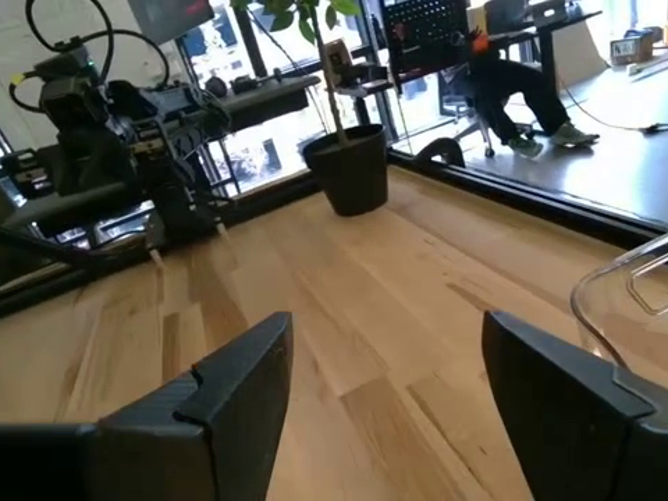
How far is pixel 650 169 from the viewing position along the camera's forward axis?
2.429 m

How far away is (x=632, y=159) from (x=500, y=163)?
823 millimetres

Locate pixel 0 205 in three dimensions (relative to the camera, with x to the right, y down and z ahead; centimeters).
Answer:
(-97.8, -13.3, 135.2)

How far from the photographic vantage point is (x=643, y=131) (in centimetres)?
292.7

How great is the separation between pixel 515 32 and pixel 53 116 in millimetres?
2876

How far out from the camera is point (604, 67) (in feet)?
13.532

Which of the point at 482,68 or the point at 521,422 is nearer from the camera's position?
the point at 521,422

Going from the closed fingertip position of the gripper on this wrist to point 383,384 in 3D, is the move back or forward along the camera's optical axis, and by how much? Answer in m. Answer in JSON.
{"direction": "forward", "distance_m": 0.220}

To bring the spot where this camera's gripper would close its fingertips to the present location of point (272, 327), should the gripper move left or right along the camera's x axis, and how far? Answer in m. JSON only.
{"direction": "left", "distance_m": 0.027}

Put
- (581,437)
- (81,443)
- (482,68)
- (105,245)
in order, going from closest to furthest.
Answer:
(81,443), (581,437), (105,245), (482,68)

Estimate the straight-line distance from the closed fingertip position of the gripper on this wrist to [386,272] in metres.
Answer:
0.364

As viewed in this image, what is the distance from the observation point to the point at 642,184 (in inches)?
91.31

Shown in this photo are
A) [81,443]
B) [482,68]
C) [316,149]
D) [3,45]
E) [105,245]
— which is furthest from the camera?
[482,68]

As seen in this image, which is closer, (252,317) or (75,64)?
(252,317)

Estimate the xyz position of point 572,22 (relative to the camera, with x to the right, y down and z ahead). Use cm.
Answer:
(149.1, -142.3, 274.9)

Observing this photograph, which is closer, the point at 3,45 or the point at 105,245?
the point at 105,245

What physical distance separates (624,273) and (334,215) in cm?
38.6

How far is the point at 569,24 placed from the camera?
2.749 metres

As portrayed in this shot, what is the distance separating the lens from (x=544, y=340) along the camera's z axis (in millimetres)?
85

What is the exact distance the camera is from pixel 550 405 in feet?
0.249

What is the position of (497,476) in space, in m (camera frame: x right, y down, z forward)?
(0.089, 0.123, 0.241)

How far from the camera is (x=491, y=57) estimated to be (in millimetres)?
2868

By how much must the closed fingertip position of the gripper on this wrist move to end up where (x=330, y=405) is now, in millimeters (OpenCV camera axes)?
(-17, 93, 218)

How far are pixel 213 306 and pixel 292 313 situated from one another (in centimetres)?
11.4

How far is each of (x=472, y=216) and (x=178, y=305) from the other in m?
0.364

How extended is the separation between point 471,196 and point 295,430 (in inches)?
15.13

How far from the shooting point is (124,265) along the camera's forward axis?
717mm
